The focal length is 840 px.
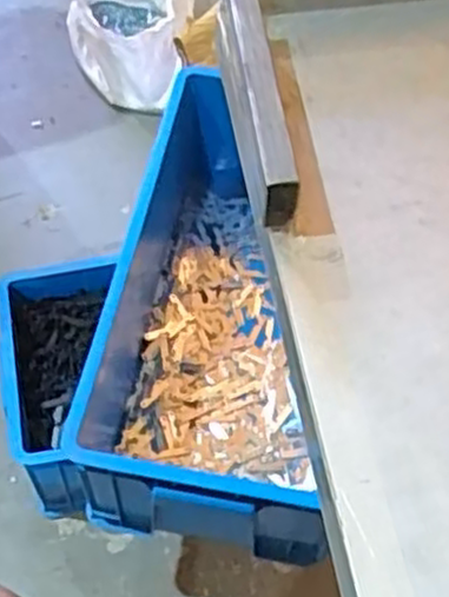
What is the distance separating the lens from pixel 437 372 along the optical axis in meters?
0.441

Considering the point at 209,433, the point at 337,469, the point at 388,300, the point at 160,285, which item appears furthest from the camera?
the point at 160,285

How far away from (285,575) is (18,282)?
0.563 m

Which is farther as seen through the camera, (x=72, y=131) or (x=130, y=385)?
(x=72, y=131)

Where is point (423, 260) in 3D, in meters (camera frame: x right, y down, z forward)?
(0.115, -0.022, 0.483)

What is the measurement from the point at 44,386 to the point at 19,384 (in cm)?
3.4

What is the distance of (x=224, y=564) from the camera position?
1.190 meters

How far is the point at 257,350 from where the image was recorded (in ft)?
3.752

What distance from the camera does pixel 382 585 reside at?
1.244 feet

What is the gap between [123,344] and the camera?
1.127 metres

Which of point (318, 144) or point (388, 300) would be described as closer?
point (388, 300)

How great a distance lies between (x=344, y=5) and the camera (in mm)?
616

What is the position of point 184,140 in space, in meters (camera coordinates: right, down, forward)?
(-0.058, -0.230, 1.229)

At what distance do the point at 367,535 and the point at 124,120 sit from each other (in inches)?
55.99

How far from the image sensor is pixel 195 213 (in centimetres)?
129.7

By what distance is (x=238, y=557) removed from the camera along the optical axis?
118.9 centimetres

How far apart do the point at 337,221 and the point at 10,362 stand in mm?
745

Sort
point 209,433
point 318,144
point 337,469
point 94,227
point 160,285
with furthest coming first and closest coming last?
point 94,227, point 160,285, point 209,433, point 318,144, point 337,469

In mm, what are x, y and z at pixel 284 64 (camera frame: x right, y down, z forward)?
(41, -161, 579)

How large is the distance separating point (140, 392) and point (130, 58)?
32.16 inches

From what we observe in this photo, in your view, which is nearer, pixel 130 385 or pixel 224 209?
pixel 130 385

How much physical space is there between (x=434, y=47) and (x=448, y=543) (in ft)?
1.194

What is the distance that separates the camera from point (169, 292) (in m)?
1.184
